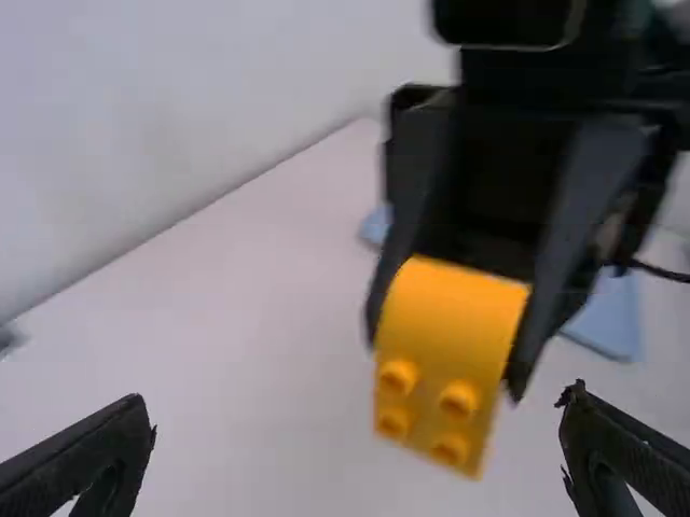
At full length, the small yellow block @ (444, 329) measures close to 4.9 cm.
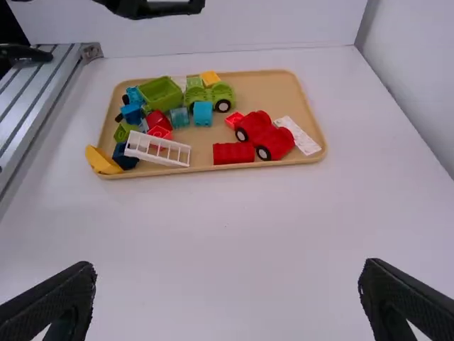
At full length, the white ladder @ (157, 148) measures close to 9.8 cm.
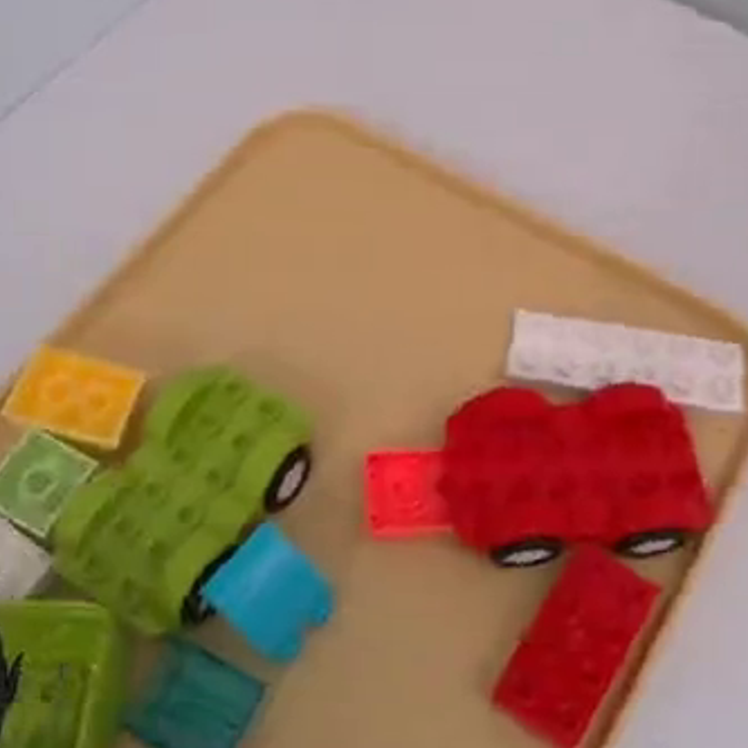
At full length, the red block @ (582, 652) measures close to 6.3 cm.
